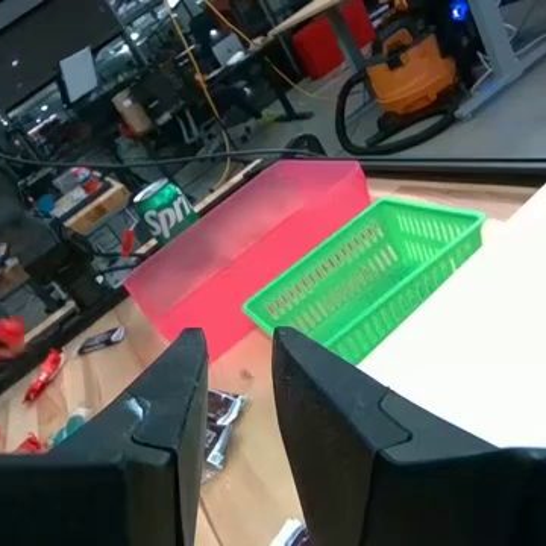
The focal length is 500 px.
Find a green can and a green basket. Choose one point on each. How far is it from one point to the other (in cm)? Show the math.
Green can: at (167, 214), depth ≈ 63.5 cm
Green basket: at (346, 294), depth ≈ 40.8 cm
Gap in the image plane ≈ 18.8 cm
Depth gap = 63.5 − 40.8 = 22.7 cm
Distance = √(gap in the image plane² + depth gap²) = √(18.8² + 22.7²) = 29.5 cm
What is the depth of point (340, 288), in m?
0.41
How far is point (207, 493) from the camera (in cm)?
33.4
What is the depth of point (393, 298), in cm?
30.3
